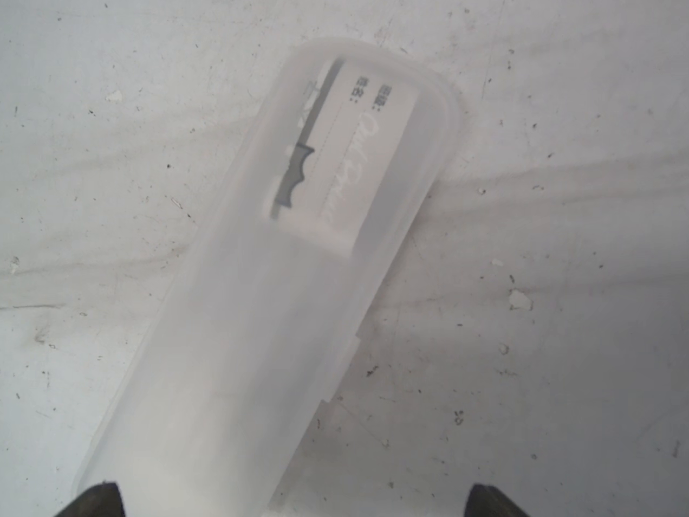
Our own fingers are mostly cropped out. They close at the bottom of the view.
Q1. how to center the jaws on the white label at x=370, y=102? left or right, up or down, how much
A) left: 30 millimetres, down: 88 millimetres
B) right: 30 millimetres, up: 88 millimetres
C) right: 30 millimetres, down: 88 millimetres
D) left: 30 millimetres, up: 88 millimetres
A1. B)

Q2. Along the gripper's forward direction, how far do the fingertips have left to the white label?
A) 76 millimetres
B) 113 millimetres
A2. B)

